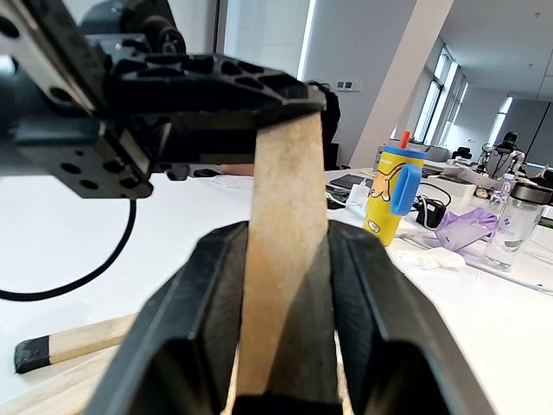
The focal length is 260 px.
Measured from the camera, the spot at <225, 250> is 7.1 centimetres away.
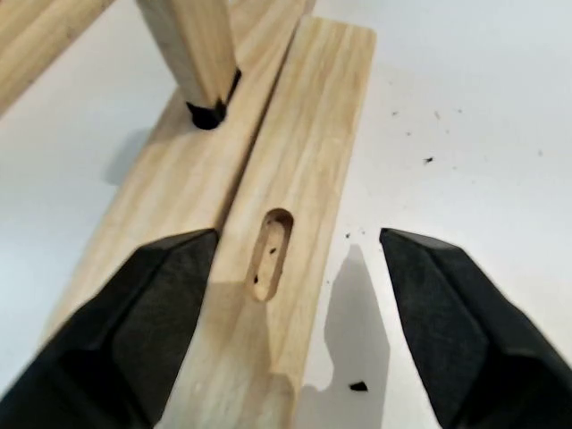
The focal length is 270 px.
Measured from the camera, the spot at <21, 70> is 14.8 centimetres away.
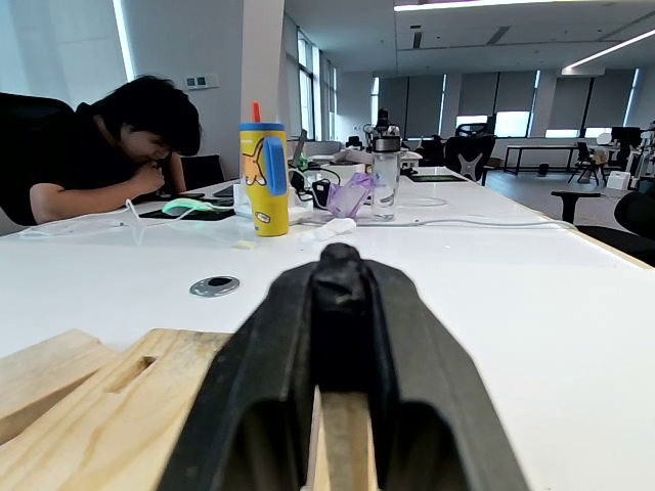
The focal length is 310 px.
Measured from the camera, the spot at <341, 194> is 65.0 centimetres away.
